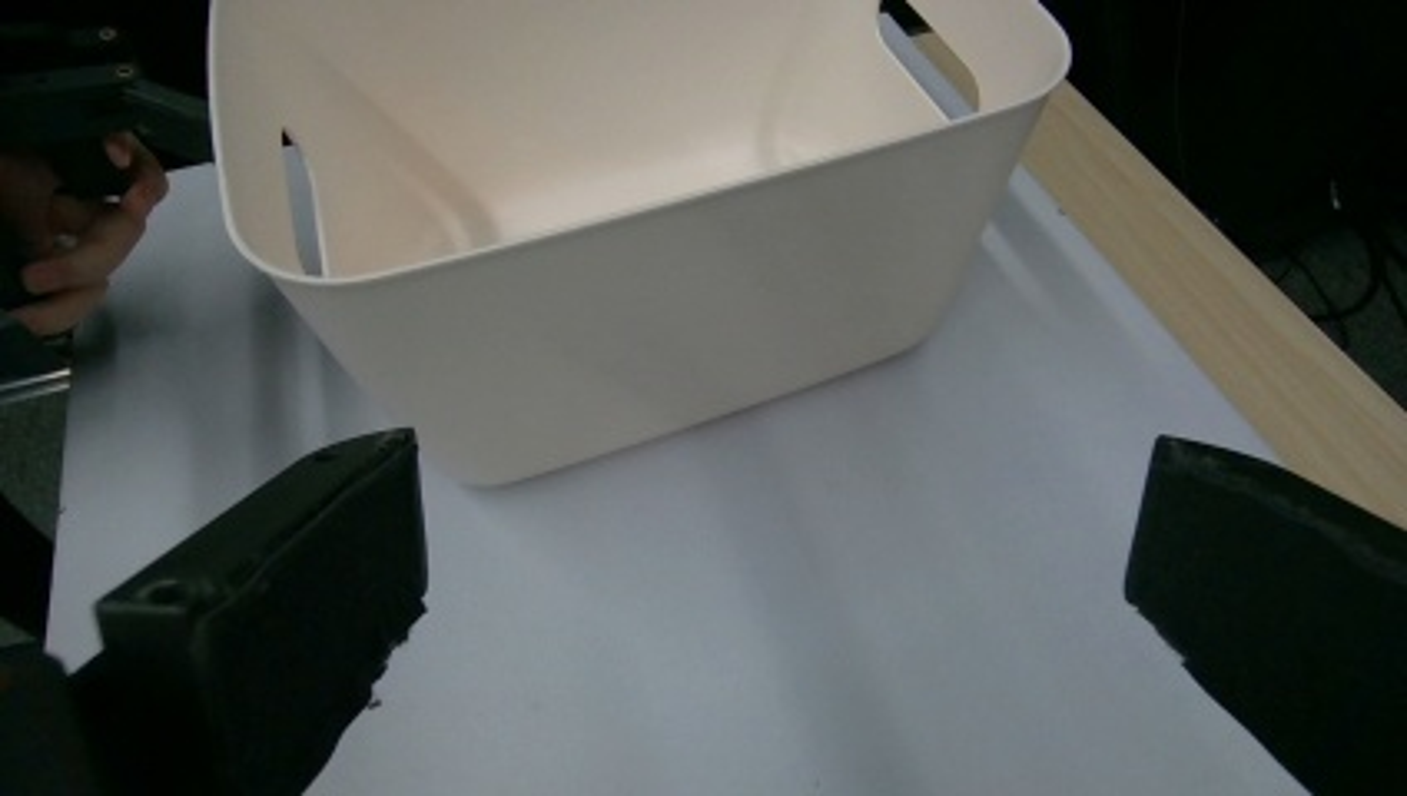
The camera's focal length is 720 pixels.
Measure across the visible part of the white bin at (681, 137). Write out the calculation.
True span ≈ 23.8 cm
Opposite edges: (237, 242), (973, 242)
Span in pixels = 973 - 237 = 736 px
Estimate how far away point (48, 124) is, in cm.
24.7
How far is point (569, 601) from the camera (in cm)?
28.5
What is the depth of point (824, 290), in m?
0.260
